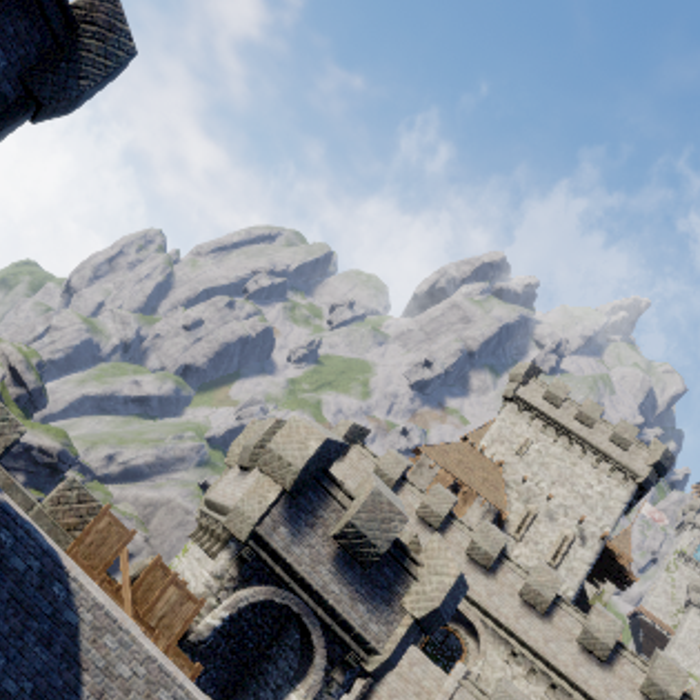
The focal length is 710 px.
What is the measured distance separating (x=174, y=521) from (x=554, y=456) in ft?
147

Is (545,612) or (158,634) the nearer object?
(158,634)

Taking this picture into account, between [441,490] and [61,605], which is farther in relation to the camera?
[441,490]

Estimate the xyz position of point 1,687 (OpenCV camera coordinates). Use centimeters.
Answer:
(-666, 621, 1416)

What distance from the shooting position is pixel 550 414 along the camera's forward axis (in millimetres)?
55407

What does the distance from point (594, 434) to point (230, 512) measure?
39326 mm

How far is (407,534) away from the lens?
2491 centimetres

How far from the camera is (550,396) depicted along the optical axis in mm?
55567

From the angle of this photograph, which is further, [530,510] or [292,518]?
[530,510]

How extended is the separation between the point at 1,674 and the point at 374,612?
33.5 ft

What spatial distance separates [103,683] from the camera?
14.8 meters

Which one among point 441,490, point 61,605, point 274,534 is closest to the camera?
point 61,605

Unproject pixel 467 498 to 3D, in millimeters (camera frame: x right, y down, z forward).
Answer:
(7529, 9302, 51322)

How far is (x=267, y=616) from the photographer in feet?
81.1

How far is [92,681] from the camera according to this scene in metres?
14.8

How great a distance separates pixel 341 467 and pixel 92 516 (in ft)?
77.2

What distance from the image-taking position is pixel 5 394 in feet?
250

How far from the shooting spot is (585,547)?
51.9m

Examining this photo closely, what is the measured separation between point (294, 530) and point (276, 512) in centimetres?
69

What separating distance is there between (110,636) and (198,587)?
212 inches

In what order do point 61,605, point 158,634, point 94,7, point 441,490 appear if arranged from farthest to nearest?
1. point 441,490
2. point 158,634
3. point 61,605
4. point 94,7

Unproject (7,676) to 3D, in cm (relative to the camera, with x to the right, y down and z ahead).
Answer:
(-657, 603, 1422)

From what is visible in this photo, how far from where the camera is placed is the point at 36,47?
31.7ft
